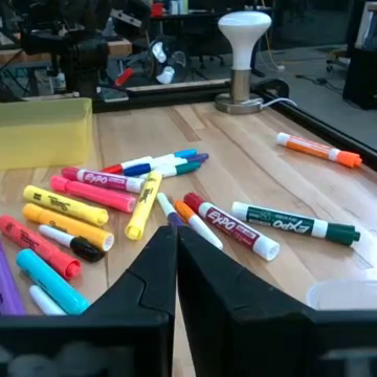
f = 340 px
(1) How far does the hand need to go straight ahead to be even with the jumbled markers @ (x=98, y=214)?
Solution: 236 mm
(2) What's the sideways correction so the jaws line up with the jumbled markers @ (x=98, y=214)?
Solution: Left: 64 mm
